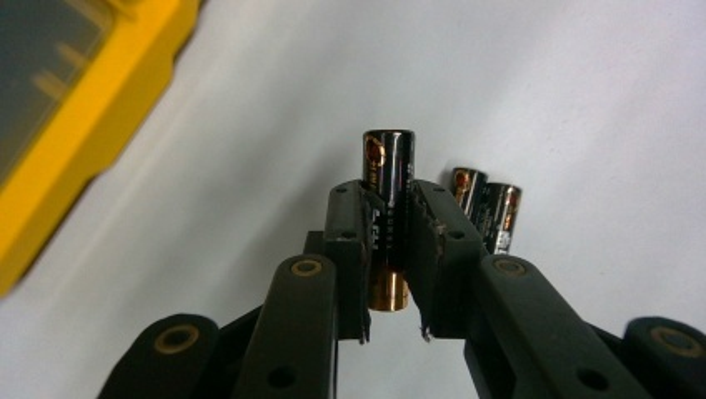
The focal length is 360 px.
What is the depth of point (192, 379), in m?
0.050
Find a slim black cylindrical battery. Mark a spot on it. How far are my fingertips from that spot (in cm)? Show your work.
Where the fingertips would meet: at (383, 223), depth ~ 11.4 cm
Slim black cylindrical battery: at (502, 195), depth ~ 13.8 cm
Forward = object depth - fingertip depth = 13.8 - 11.4 = 2.4 cm
Right of the fingertips ~ 4.7 cm
Down from the fingertips ~ -0.9 cm
Total distance = sqrt(forward**2 + right**2 + down**2) = sqrt(2.4**2 + 4.7**2 + (-0.9)**2) = 5.4 cm
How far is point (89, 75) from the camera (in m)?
0.138
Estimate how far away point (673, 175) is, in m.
0.147
